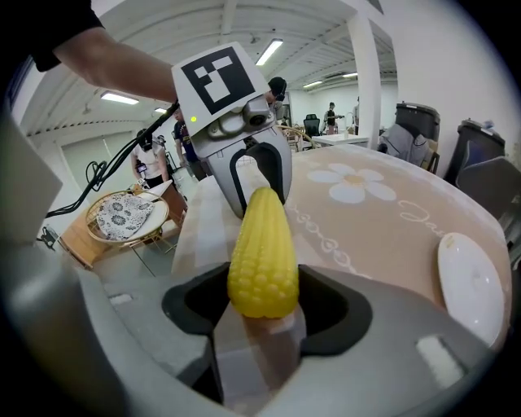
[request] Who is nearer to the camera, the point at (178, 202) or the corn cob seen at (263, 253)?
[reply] the corn cob seen at (263, 253)
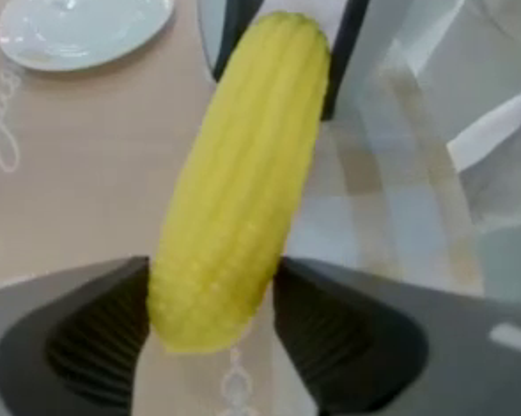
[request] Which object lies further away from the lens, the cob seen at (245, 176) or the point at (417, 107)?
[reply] the point at (417, 107)
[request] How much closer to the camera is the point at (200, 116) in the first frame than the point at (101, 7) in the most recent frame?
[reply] 5 centimetres
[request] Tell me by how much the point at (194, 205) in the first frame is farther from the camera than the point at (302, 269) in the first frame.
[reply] 15 centimetres
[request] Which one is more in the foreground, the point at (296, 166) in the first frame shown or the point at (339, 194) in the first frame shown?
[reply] the point at (339, 194) in the first frame shown
